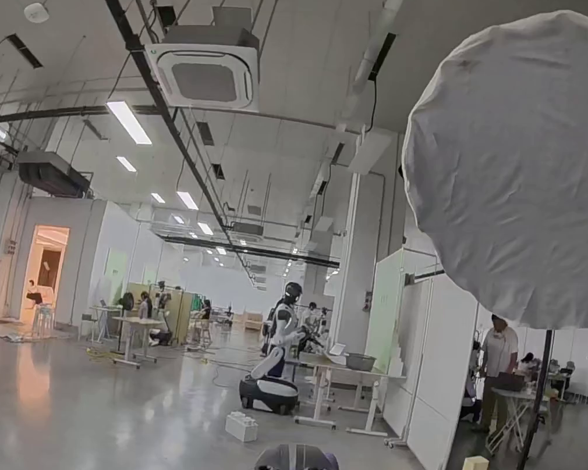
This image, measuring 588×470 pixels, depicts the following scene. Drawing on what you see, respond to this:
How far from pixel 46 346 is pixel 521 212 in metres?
6.25

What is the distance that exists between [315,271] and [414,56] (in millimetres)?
4447

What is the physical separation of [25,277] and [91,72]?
458.9 cm

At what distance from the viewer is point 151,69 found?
11.046 ft

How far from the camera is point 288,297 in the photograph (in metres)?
3.96

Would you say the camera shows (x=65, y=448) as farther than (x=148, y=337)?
No

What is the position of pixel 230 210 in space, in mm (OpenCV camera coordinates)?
(-1474, -594, 7738)

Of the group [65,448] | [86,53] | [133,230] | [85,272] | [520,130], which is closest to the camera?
[520,130]

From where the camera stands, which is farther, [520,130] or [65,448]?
[65,448]

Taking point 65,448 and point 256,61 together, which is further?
point 256,61

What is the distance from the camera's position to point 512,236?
730 millimetres

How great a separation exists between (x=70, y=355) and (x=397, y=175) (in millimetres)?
6669

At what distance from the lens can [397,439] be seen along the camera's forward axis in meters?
2.82

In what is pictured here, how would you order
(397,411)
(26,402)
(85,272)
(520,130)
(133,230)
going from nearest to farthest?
(520,130) < (26,402) < (397,411) < (85,272) < (133,230)

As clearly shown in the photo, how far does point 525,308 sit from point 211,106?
3502 mm

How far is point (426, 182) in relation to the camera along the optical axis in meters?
0.83

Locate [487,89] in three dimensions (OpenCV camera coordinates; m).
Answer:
(0.429, -0.356, 0.639)

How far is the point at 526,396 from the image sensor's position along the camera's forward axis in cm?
264.6

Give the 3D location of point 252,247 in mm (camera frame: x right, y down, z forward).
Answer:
(-865, 253, 6972)

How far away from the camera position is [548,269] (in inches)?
27.19

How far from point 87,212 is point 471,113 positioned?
24.368 ft

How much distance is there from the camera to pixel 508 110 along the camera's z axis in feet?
2.07

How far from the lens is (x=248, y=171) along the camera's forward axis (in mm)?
7710
